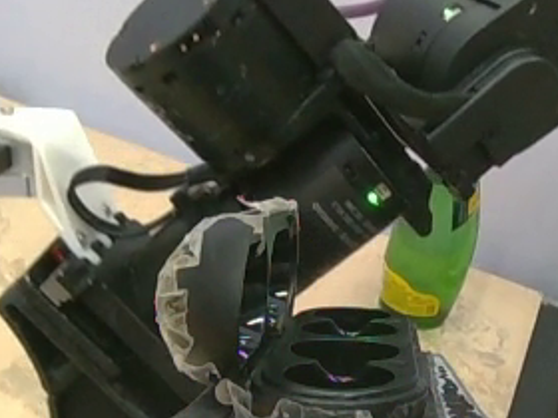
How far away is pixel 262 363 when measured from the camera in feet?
0.356

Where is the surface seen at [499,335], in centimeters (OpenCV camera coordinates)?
(18.4, 10.6, 62.9)

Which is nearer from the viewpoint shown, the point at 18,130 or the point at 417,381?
the point at 417,381

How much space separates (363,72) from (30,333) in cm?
15.2

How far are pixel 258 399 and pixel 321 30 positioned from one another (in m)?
0.184

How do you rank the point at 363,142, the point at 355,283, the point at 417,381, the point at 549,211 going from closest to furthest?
the point at 417,381 → the point at 363,142 → the point at 355,283 → the point at 549,211

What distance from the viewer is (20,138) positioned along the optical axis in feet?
0.972

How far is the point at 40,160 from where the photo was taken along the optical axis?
293 millimetres

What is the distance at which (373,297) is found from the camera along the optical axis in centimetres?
64.9

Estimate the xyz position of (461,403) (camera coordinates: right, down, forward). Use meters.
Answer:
(0.027, 0.029, 0.112)

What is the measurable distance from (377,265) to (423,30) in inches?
16.97

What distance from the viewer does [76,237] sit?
0.292 meters

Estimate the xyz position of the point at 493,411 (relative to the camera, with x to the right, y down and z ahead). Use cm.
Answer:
(15.3, 14.4, 53.3)

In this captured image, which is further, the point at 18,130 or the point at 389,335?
the point at 18,130

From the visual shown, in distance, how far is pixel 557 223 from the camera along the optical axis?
2.427 ft

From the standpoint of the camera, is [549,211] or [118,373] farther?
[549,211]

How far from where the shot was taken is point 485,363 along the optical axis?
0.586 m

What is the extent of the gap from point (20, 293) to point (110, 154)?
55.3cm

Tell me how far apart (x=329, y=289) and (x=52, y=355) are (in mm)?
371

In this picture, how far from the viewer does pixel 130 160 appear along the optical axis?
0.822 m

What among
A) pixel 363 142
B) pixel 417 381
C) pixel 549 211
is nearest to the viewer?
pixel 417 381

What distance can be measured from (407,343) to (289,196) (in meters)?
0.156

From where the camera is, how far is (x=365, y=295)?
0.649 meters
